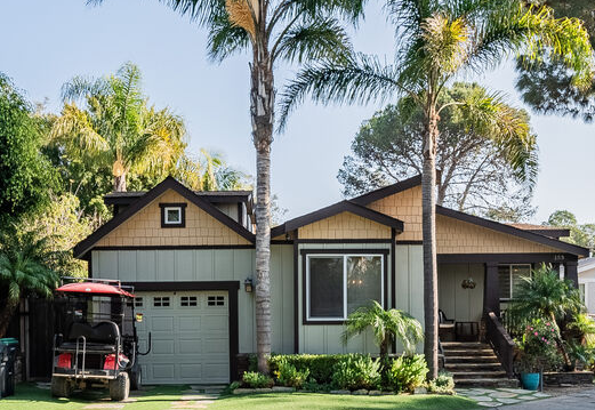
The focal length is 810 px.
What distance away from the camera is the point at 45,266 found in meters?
17.5

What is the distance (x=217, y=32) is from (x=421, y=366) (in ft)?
25.5

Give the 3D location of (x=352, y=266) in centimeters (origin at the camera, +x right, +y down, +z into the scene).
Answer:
(120, 137, 1825)

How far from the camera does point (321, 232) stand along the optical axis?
1817 cm

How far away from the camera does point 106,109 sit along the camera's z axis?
26466 millimetres

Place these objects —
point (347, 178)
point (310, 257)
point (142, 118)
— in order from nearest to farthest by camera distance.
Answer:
point (310, 257)
point (142, 118)
point (347, 178)

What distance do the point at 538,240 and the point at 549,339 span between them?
2.46 m

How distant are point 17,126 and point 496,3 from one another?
10.7 metres

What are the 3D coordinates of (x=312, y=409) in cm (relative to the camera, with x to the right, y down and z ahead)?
(23, 335, 1337)

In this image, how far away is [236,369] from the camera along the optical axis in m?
18.3

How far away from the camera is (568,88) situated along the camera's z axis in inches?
971

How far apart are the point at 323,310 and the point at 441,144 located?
2507 cm

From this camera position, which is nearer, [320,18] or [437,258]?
[320,18]

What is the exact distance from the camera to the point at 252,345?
1846cm

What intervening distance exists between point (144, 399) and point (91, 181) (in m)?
17.2

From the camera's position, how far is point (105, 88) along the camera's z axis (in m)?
27.0

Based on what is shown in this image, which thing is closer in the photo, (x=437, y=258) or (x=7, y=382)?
(x=7, y=382)

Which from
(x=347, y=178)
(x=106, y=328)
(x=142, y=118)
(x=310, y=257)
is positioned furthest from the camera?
(x=347, y=178)

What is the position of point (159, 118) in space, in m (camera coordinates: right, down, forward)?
(-4.77, -2.99, 27.61)

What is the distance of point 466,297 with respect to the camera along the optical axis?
21113 millimetres

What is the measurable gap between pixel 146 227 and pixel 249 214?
5.34 metres

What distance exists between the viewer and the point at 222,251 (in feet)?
60.9
